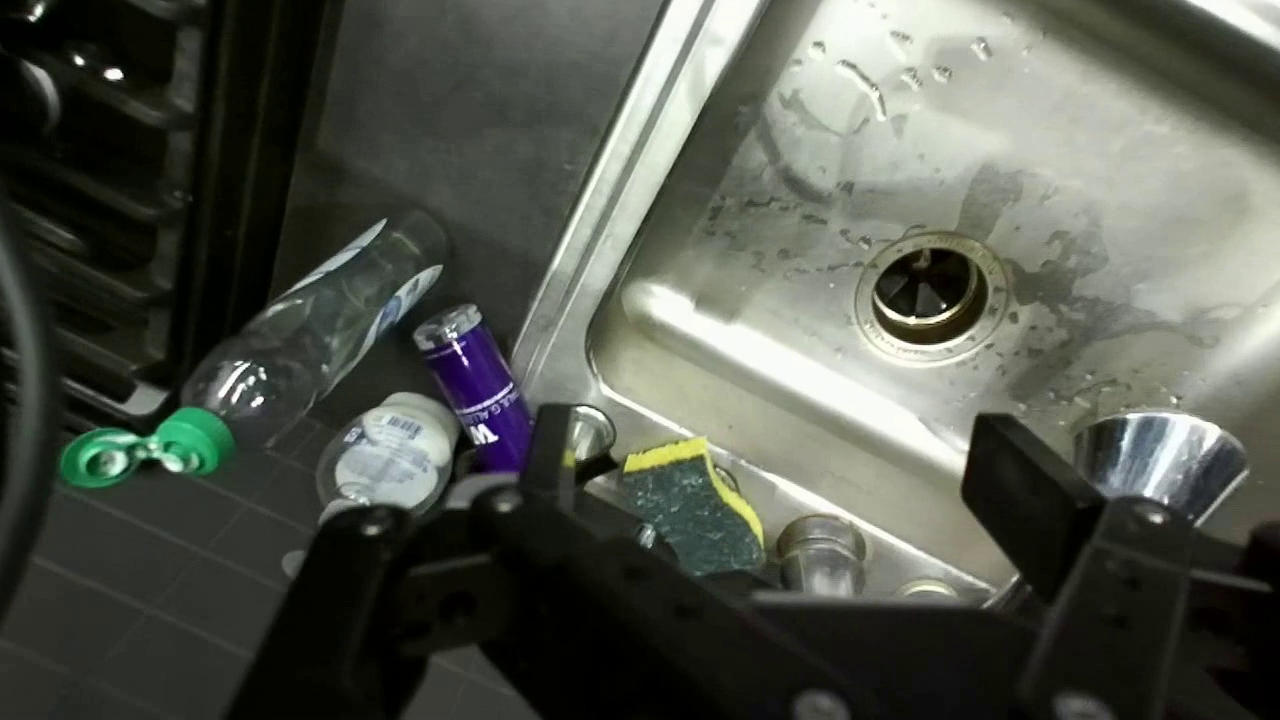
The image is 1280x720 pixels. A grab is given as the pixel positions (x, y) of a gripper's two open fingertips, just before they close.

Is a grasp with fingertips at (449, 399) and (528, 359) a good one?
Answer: Yes

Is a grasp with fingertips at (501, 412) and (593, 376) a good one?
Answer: No

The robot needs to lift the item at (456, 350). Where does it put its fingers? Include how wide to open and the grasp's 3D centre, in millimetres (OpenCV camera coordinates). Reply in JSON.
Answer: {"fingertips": [[430, 381], [542, 368]], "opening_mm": 88, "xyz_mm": [-110, 10, 515]}

